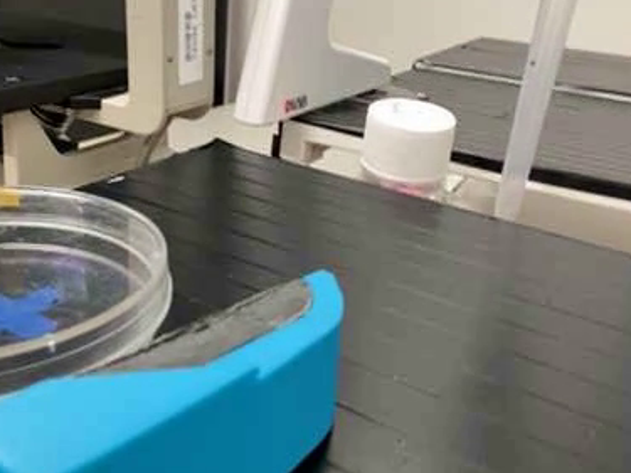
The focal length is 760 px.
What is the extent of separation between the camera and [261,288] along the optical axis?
0.232m

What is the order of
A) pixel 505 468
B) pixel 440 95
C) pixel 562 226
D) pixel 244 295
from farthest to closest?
pixel 440 95 → pixel 562 226 → pixel 244 295 → pixel 505 468

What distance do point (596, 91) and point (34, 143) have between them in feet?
1.448

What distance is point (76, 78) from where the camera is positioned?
40.5 centimetres

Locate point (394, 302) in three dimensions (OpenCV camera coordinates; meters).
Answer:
(0.024, 0.020, 0.229)

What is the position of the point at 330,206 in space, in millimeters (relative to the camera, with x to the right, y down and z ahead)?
(6, -12, 304)

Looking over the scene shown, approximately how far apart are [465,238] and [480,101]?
275mm

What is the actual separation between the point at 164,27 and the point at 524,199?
197 mm

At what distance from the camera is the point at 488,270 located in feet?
0.842

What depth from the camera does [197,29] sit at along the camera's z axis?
0.395 m

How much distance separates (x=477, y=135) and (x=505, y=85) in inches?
7.51

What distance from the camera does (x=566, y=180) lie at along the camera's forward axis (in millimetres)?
368

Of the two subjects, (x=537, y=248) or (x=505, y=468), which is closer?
(x=505, y=468)

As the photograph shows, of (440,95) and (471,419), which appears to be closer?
(471,419)

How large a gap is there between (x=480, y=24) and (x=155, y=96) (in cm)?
84.6

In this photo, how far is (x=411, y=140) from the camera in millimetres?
324

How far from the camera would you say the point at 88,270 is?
210 millimetres

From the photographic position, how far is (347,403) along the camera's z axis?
17.9cm

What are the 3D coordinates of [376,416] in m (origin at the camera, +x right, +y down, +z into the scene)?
(0.014, 0.041, 0.175)

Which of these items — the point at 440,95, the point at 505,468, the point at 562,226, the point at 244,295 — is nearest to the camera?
the point at 505,468

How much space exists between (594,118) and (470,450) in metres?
0.398

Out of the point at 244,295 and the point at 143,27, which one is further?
the point at 143,27

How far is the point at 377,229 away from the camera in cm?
28.4
